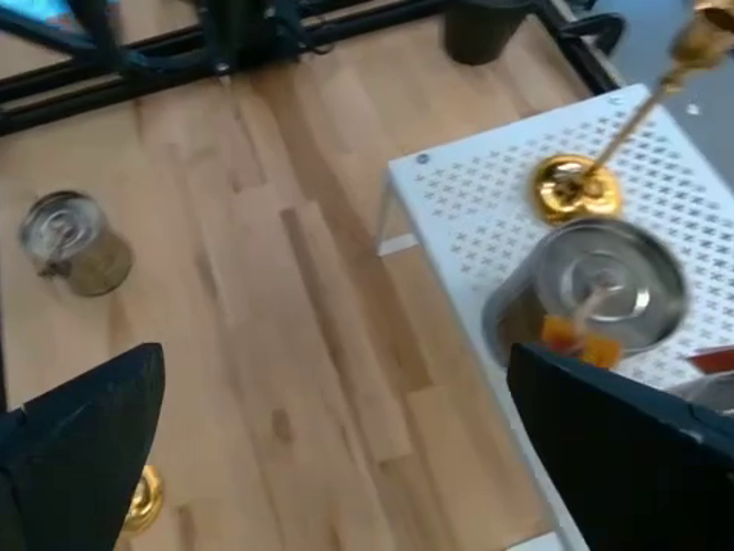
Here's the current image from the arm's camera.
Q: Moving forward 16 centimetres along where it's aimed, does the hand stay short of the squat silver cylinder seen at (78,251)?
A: Yes
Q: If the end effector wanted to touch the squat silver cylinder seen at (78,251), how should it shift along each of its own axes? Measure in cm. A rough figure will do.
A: It's 22 centimetres left, 8 centimetres down and 34 centimetres forward in the gripper's frame.
